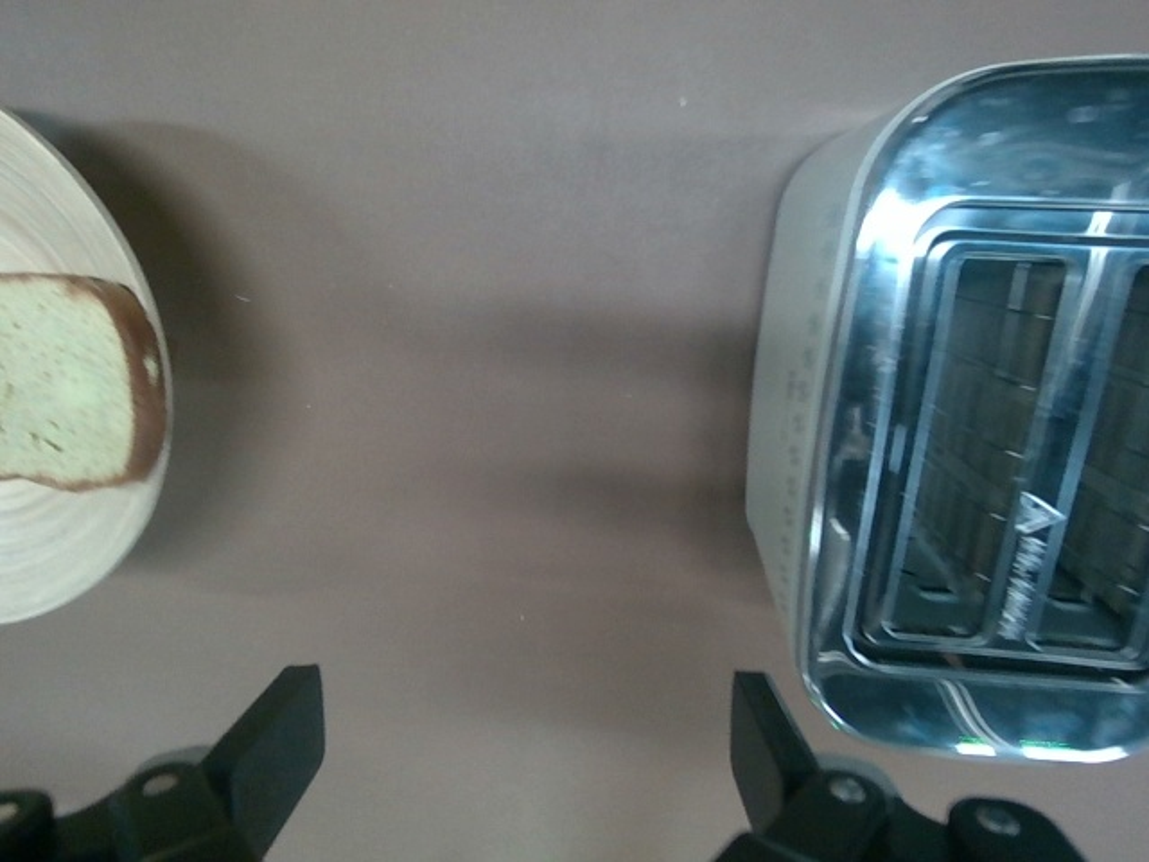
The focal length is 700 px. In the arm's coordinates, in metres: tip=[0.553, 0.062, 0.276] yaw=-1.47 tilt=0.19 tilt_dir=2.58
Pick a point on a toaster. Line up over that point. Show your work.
Toaster: at (1033, 541)
Going straight down, the gripper lands at: (608, 413)
Offset right in the picture: about 0.161 m
Offset up in the picture: about -0.001 m
Picture right, in the arm's axes = (cos(yaw), sin(yaw)) = (cos(-1.47), sin(-1.47)) = (0.101, -0.995)
Picture up, in the arm's axes = (-sin(yaw), cos(yaw)) = (0.995, 0.101)
Move = offset right * picture right + offset up * picture up = 0.161 * (0.101, -0.995) + (-0.001) * (0.995, 0.101) = (0.015, -0.160) m
Target = tip + move = (0.553, 0.062) + (0.015, -0.160) = (0.568, -0.098) m
Distance to move = sqrt(0.015^2 + (-0.160)^2) = 0.161 m
Lined up before moving (within 0.02 m)? 0.161 >= 0.02, so no
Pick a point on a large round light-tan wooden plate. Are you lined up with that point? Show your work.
Large round light-tan wooden plate: at (63, 541)
Going straight down, the gripper lands at: (608, 413)
Offset right in the picture: about -0.357 m
Offset up in the picture: about -0.081 m
Picture right, in the arm's axes = (cos(yaw), sin(yaw)) = (cos(-1.47), sin(-1.47)) = (0.101, -0.995)
Picture up, in the arm's axes = (-sin(yaw), cos(yaw)) = (0.995, 0.101)
Move = offset right * picture right + offset up * picture up = -0.357 * (0.101, -0.995) + (-0.081) * (0.995, 0.101) = (-0.117, 0.347) m
Target = tip + move = (0.553, 0.062) + (-0.117, 0.347) = (0.436, 0.409) m
Distance to move = sqrt((-0.117)^2 + 0.347^2) = 0.366 m
Lined up (within 0.02 m)? 0.366 >= 0.02, so no
